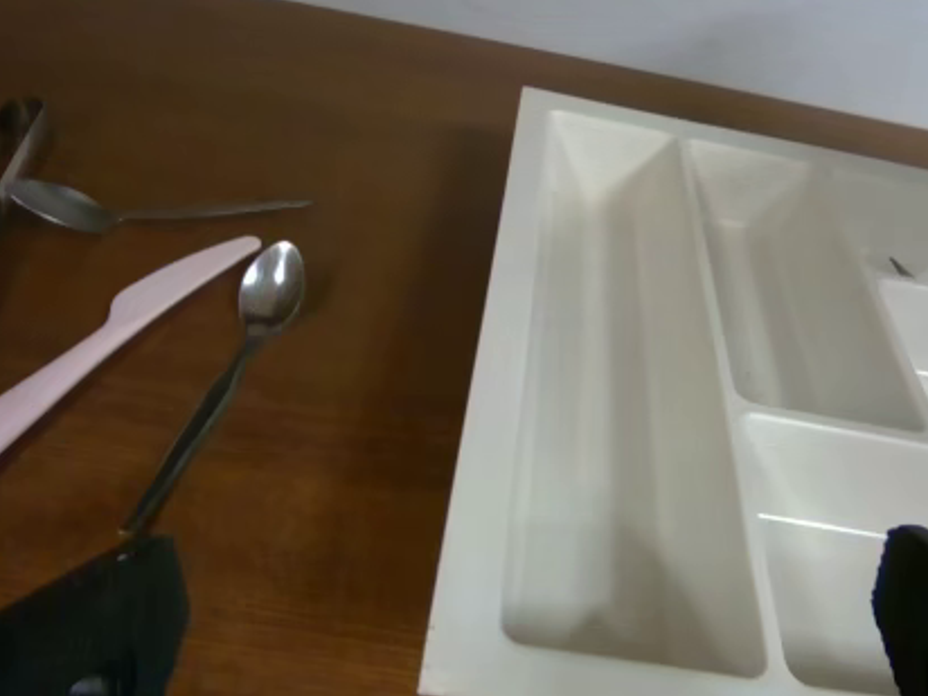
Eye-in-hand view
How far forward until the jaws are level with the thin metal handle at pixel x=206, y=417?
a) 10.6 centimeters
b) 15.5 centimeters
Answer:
b
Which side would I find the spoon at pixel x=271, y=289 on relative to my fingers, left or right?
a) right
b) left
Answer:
b
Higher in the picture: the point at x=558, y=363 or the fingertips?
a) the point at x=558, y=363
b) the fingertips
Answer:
a
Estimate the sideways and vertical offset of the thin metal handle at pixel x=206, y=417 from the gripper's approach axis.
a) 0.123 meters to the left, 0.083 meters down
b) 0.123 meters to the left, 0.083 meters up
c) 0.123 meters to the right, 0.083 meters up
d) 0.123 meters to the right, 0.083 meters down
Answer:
a
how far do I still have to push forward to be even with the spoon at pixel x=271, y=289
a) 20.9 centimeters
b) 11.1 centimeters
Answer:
a
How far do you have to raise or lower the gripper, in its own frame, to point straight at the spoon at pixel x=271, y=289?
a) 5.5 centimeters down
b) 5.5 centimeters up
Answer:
a
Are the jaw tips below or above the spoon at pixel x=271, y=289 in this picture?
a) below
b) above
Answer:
a
